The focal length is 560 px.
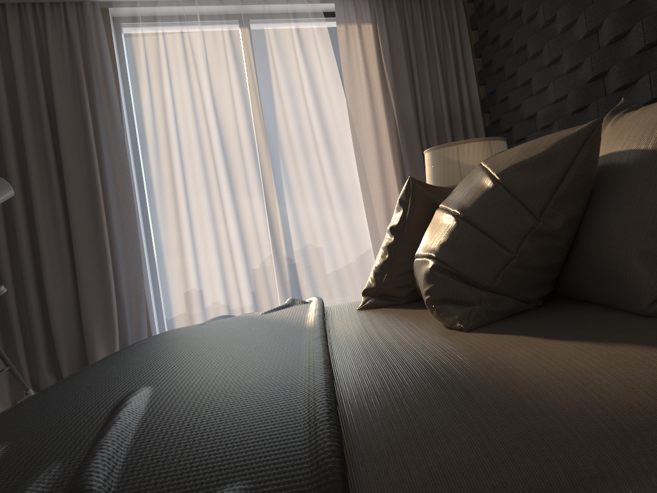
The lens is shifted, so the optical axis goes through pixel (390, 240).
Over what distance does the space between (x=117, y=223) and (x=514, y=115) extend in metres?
2.53

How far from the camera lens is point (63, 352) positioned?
3.23m

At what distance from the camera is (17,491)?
63 centimetres

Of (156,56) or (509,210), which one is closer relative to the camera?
(509,210)

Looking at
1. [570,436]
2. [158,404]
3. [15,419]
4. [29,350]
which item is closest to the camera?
[570,436]

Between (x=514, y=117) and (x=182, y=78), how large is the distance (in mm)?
2140

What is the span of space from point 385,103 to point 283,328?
2806 mm

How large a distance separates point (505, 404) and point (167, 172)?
10.8 ft

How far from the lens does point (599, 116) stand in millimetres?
2484

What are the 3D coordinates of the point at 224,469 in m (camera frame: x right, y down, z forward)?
(-0.19, 0.26, 0.64)

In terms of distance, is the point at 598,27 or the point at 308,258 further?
the point at 308,258

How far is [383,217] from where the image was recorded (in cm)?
397

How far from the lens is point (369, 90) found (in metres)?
3.96

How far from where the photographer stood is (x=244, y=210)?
3.68 meters

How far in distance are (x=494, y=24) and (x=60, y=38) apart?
105 inches

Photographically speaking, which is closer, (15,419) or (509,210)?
(15,419)

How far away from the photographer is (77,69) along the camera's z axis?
3.39 m

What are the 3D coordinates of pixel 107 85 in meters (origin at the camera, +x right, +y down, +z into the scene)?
(-1.74, -0.96, 3.48)

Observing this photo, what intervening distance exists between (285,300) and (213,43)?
175 cm

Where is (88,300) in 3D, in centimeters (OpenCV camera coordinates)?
(-176, 35, 328)

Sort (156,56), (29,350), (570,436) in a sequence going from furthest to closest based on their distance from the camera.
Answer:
(156,56), (29,350), (570,436)

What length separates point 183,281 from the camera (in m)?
3.60

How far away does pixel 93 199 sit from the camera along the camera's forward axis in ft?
11.0
